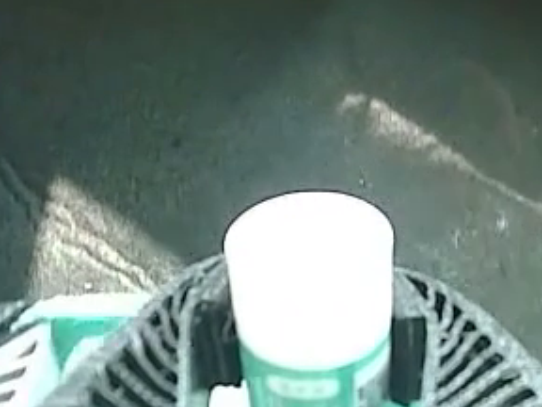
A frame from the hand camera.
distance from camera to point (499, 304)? 334mm
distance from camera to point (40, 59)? 432mm
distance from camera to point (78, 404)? 106mm
